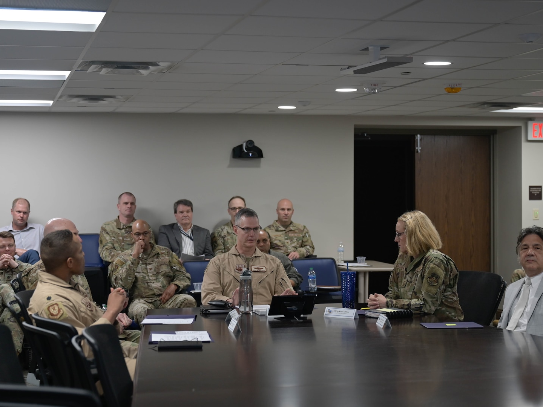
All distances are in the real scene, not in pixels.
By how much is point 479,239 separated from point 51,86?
6.77 m

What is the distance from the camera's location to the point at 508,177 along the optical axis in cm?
935

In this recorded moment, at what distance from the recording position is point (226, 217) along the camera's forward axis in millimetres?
8556

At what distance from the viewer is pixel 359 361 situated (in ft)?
8.01

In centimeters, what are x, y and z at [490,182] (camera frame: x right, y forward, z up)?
(348, 972, 33)

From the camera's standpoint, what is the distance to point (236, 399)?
1.93m

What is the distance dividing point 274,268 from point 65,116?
4927mm

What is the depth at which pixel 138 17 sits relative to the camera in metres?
3.69

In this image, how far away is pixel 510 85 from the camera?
617 centimetres

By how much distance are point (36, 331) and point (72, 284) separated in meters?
0.99

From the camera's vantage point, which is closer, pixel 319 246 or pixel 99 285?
pixel 99 285

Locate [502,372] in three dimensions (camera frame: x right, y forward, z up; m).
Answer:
(0.86, 2.27, -0.63)

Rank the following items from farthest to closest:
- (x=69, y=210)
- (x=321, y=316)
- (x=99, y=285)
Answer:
(x=69, y=210) > (x=99, y=285) > (x=321, y=316)

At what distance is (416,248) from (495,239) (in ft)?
20.8

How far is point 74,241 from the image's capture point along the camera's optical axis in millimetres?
3128

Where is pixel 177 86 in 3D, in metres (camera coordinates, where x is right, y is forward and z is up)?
(-0.94, 6.15, 1.18)

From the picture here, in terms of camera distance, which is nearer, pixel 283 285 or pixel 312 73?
pixel 283 285

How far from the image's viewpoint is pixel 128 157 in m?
8.35

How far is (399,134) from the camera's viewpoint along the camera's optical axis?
963 centimetres

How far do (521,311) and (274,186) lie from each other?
5506 mm

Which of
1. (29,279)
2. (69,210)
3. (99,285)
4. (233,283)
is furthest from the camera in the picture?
(69,210)

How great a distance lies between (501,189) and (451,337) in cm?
719

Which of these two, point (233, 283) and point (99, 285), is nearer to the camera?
point (233, 283)
